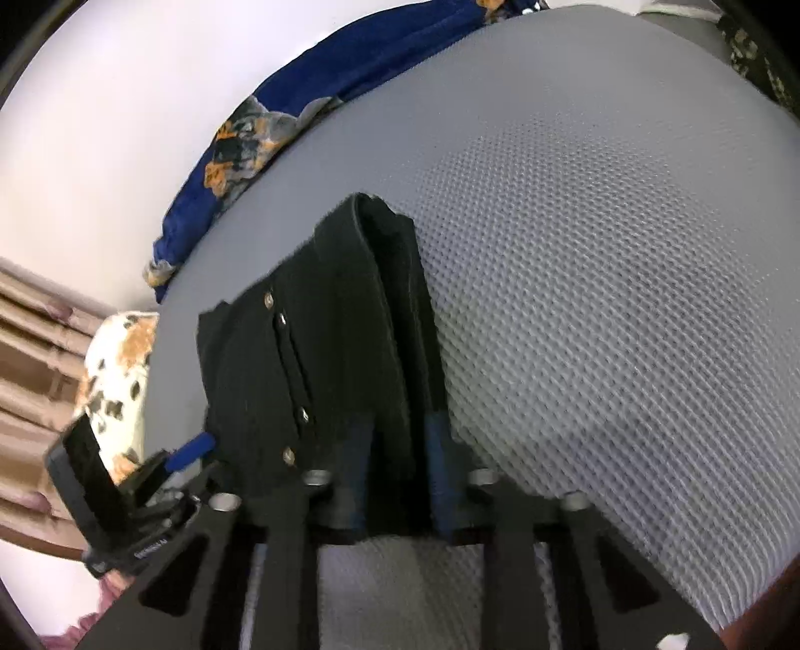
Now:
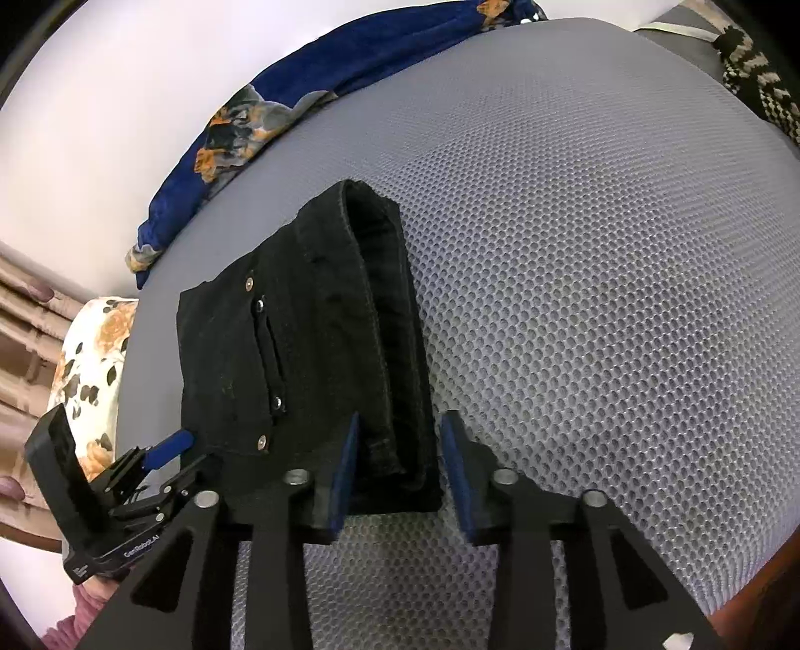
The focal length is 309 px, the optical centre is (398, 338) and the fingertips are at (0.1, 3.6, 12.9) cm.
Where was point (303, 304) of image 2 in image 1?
[323, 317]
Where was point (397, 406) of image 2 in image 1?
[413, 410]
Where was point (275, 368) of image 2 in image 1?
[299, 380]
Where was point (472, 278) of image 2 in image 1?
[485, 282]
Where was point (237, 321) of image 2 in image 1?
[259, 338]
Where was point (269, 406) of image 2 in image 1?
[294, 416]
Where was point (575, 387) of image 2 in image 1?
[591, 377]
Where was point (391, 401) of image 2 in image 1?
[408, 405]
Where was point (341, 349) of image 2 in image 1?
[361, 358]
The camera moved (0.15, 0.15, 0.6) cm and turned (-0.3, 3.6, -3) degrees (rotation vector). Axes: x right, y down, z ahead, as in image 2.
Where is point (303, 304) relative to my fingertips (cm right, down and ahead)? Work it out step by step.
In image 1: (323, 317)
Lens distortion: small
Without the rotation = (323, 317) rotated by (0.3, -3.6, 3) degrees = (303, 311)
Shift in y = 311 - 304 = 7 px, too small to triangulate
Depth by eye: about 16.2 cm
Right of the camera: about -5.2 cm
Down from the camera: about -1.9 cm
From the fingertips = (right, down, depth) - fingertips = (-5.2, -1.9, 16.2) - (0.1, 3.6, 12.9) = (-5.3, -5.5, 3.3) cm
Is that point where the fingertips would close? no
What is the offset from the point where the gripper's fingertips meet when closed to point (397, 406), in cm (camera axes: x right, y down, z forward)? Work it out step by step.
In image 1: (413, 410)
Lens distortion: small
Without the rotation = (413, 410) rotated by (0.3, -3.6, 3) degrees = (390, 408)
Shift in x = 390 - 397 = -7 px, too small to triangulate
Depth by eye: about 13.9 cm
Right of the camera = (x - centre x) * depth / focal length = (397 - 398) * 13.9 / 309 = 0.0 cm
Down from the camera = (y - centre y) * depth / focal length = (406 - 338) * 13.9 / 309 = 3.1 cm
From the fingertips = (right, down, depth) - fingertips = (0.0, 3.1, 13.9) - (0.1, 3.6, 12.9) = (-0.1, -0.5, 1.0) cm
Is that point where the fingertips would close? maybe
